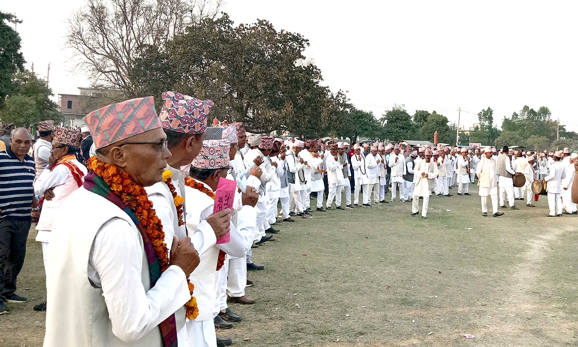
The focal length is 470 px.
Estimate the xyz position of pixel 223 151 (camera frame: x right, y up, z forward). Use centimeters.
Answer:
(-52, 18, 371)

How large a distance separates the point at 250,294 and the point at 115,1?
27166 mm

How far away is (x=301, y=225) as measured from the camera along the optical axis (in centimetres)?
1197

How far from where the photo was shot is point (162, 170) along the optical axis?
2033 millimetres

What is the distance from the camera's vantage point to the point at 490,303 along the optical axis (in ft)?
19.5

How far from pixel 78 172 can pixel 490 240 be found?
8.45m

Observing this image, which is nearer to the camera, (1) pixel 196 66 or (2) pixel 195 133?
(2) pixel 195 133

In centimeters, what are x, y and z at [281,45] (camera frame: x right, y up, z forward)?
(-41, 676, 2498)

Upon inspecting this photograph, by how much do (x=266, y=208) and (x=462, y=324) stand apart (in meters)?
5.54

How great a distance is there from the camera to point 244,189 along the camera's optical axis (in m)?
6.87

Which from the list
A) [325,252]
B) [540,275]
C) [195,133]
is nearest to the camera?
[195,133]

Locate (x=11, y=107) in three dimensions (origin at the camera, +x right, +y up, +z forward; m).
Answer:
(-18.16, 4.30, 30.89)

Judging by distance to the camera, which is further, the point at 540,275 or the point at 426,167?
the point at 426,167

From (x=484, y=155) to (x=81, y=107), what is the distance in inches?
1259

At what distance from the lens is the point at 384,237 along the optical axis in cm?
1032

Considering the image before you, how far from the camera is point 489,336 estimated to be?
15.9 ft

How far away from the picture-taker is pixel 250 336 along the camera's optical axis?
15.9 feet

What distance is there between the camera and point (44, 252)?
17.6ft

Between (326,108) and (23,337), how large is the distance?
22.7 metres

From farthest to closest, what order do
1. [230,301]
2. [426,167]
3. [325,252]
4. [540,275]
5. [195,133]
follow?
[426,167]
[325,252]
[540,275]
[230,301]
[195,133]

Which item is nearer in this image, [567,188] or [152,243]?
[152,243]

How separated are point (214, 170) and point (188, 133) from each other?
2.64 feet

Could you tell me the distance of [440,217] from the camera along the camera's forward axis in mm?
13789
